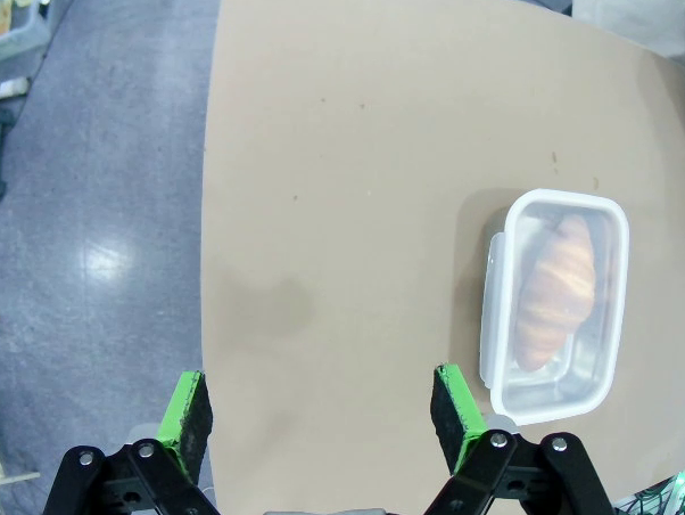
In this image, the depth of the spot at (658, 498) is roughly 58.5 centimetres.
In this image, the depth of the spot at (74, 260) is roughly 111.8 centimetres.
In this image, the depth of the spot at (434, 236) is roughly 34.3 centimetres.
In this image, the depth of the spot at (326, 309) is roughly 33.7 centimetres.
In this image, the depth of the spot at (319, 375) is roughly 34.0 centimetres.
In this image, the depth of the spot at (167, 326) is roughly 116.3 centimetres.
